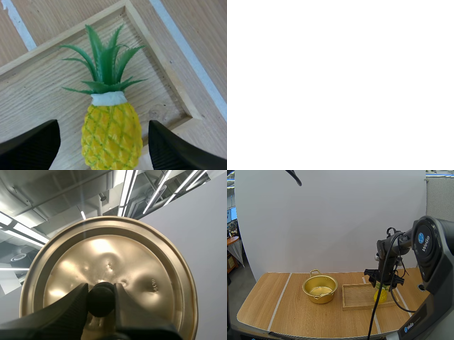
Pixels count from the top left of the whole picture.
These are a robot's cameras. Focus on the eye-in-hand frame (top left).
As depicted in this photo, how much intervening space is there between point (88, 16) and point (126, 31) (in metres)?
0.054

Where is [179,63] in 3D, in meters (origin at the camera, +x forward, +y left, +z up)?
(0.195, -0.082, 0.026)

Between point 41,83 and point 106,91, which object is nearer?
point 106,91

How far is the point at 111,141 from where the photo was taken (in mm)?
129

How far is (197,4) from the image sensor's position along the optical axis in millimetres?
197

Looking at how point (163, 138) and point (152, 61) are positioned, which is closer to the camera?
point (163, 138)

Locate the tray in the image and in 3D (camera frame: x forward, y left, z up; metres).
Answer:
(38, 90), at (0.196, 0.089, -0.006)

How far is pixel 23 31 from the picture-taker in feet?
0.691

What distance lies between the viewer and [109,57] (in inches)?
5.34

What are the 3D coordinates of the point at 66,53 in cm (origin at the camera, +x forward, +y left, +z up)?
(19.6, 5.6, 3.8)

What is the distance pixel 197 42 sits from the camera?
19.4 cm

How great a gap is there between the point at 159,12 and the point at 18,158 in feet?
0.667

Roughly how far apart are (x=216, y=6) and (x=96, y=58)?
6.87 inches

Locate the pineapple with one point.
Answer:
[110, 138]

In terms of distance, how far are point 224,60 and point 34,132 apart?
214 millimetres

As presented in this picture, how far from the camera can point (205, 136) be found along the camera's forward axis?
0.187 meters

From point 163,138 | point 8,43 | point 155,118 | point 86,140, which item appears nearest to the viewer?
point 163,138

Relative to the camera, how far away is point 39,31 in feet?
0.686

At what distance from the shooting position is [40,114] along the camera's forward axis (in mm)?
194
